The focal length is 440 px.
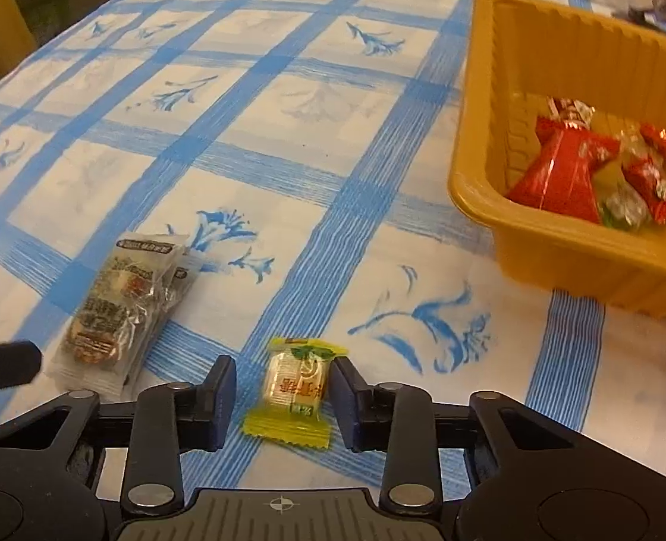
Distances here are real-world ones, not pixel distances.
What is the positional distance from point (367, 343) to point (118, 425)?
12.0 cm

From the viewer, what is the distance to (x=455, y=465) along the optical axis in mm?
147

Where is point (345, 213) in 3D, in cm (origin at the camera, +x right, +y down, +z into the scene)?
(0.6, -2.9, 22.6)

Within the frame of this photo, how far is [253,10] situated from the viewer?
39.6cm

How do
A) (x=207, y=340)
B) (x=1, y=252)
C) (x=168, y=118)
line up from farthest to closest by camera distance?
(x=168, y=118) > (x=1, y=252) > (x=207, y=340)

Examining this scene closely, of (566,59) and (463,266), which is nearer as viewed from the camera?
(463,266)

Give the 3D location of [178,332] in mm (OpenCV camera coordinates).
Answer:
(-71, 29, 194)

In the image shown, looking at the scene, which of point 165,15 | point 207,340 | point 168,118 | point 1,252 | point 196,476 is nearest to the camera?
point 196,476

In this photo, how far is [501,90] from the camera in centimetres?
22.1

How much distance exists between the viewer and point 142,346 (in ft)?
0.573

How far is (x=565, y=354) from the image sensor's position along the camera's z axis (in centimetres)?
17.3

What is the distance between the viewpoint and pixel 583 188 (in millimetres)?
191

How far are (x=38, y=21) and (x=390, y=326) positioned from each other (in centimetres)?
142.9

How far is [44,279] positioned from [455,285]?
0.730ft

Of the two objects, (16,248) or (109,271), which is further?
(16,248)

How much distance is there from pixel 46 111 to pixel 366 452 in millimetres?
393

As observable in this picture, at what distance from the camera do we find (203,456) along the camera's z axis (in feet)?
0.528

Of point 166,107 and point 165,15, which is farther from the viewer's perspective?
point 165,15

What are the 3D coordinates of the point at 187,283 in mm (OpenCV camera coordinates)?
(-70, 7, 207)

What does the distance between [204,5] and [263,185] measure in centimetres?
32.9

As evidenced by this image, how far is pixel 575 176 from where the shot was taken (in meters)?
0.193

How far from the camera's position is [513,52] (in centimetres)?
25.7

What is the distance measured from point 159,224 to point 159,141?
0.266 ft
